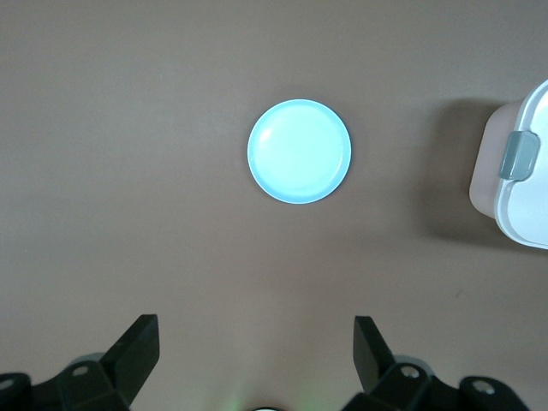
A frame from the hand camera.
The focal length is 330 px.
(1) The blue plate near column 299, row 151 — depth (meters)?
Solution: 0.607 m, roughly.
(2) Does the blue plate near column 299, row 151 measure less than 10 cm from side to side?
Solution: No
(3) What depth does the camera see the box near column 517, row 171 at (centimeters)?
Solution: 44.2 cm from the camera.
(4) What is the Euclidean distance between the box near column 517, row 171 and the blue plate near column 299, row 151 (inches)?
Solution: They're about 13.1 in apart.
